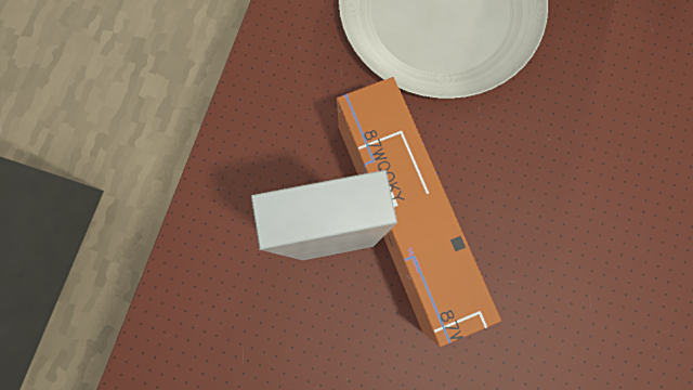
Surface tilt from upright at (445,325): 90 deg
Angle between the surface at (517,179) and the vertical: 90 deg
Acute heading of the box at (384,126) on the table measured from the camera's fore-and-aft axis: 21 deg
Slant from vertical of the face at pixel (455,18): 90 deg
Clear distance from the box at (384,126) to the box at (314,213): 0.4 inches
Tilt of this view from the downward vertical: 10 deg
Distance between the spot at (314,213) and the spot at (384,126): 7.7 inches
